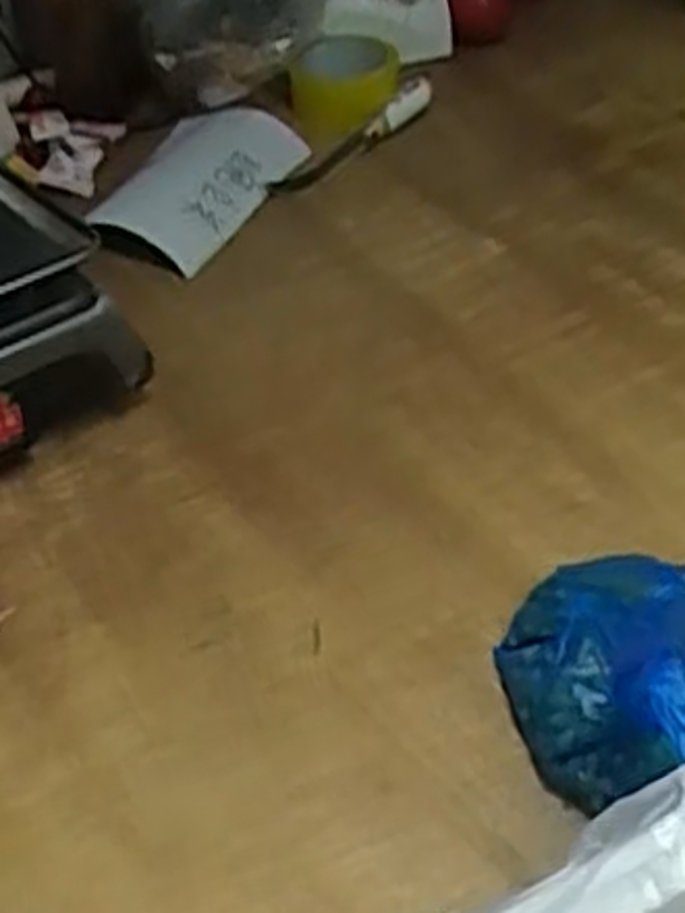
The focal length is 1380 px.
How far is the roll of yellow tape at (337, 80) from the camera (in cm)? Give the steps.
Opposite edges: (289, 85), (398, 85)
Physical size ≈ 9.2 cm
Apparent size = 398 - 289 = 109 px
Depth = focal length × physical size / apparent size = 1380 × 9.2 / 109 = 116.5 cm
